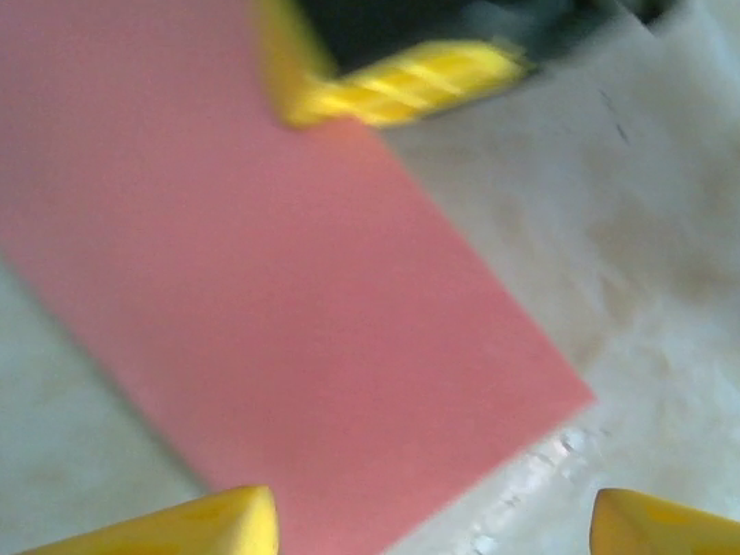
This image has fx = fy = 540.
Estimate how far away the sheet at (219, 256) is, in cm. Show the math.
Real span ≈ 10.7 cm
Endpoints: (99, 360), (367, 131)
Span in the image = √((367 − 99)² + (360 − 131)²) = 353 px
Depth = focal length × real span / span in the image = 540 × 10.7 / 353 = 16.4 cm
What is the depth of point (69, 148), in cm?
15.1
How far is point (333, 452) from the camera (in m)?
0.162
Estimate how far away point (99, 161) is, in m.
0.153
